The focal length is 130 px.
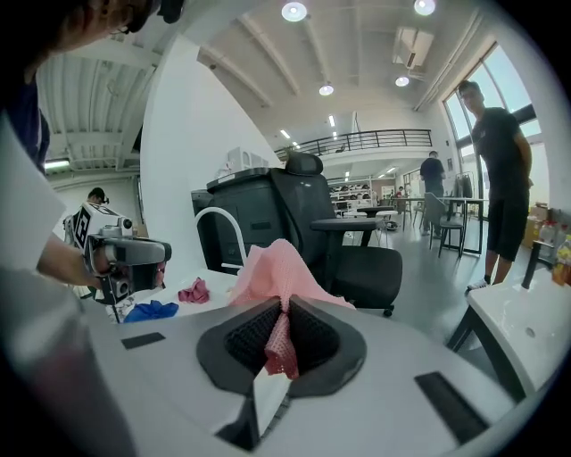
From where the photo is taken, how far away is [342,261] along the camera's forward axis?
0.703 m

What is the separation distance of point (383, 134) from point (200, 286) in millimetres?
6739

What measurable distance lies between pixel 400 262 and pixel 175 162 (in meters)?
1.360

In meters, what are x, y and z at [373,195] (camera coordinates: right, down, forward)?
(3.564, -1.496, 4.939)

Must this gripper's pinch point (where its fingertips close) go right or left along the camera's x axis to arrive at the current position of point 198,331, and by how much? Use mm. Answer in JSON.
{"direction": "left", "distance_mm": 36}

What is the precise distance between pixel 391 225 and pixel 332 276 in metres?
3.143

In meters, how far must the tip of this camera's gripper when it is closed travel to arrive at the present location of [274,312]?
0.016

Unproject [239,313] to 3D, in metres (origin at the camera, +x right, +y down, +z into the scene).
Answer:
(-0.029, 0.050, 0.072)

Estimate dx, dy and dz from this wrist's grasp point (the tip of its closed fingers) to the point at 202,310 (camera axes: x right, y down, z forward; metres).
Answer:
(-0.358, 0.282, 0.368)

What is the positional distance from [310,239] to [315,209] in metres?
0.205

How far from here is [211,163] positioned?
5.398 feet

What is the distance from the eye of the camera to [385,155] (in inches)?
160.51

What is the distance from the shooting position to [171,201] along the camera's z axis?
0.578 m

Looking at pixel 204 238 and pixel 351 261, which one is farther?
pixel 204 238

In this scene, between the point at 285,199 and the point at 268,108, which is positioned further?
the point at 268,108

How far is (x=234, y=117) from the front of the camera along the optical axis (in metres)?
2.028

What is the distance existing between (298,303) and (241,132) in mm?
3055

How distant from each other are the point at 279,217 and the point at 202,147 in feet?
5.479

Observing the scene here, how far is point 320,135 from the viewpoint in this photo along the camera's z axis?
5.074 metres

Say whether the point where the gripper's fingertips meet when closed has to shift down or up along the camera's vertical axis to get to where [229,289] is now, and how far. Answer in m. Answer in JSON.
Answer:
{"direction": "down", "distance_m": 0.201}

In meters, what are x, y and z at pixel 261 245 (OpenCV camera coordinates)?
(-0.150, 0.077, 0.784)

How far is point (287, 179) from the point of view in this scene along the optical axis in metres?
0.715

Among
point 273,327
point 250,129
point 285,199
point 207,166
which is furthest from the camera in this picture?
point 250,129

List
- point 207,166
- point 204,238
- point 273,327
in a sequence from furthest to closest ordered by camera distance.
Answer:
1. point 207,166
2. point 204,238
3. point 273,327

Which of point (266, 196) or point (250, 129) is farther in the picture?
point (250, 129)

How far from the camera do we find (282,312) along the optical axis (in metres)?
0.100

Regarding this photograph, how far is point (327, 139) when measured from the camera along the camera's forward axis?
196.31 inches
